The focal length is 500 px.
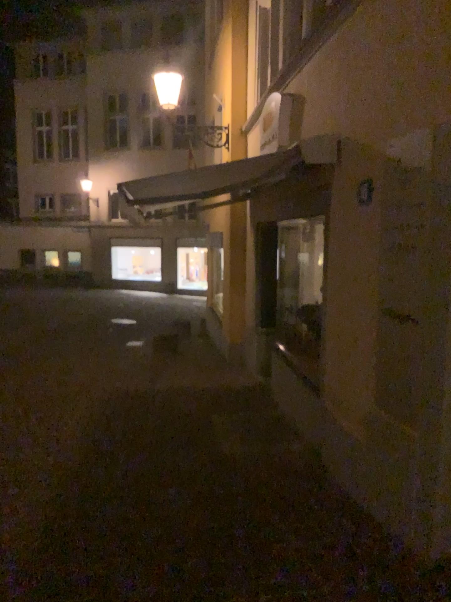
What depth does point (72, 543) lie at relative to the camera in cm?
289

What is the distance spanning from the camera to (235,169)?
4.29m

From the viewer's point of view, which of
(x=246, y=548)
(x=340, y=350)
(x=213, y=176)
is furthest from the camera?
(x=213, y=176)

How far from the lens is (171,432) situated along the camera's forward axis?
4.67m

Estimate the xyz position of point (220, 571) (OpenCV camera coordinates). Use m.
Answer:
(-0.02, 1.45, 2.65)

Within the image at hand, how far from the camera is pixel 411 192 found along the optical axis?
2.75m

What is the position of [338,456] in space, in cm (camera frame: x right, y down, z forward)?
(84, 119, 373)

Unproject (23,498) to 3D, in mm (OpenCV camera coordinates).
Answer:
(-1363, 1382, 3420)

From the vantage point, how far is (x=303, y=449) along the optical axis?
169 inches

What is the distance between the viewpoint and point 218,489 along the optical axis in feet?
11.7

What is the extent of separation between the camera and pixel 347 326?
3.66m

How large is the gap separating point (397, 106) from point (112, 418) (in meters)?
3.71

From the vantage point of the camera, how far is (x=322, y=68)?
4.07 metres

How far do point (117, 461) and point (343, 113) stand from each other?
10.4 ft

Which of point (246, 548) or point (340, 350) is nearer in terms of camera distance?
point (246, 548)

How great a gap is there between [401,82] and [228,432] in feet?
10.5

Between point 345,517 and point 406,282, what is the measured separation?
4.86ft

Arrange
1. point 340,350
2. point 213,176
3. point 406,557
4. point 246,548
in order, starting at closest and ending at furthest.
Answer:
point 406,557, point 246,548, point 340,350, point 213,176

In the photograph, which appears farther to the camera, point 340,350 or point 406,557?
point 340,350

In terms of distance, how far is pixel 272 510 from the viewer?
3.24 metres

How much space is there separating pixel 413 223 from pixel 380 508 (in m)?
1.71

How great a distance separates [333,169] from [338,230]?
450mm
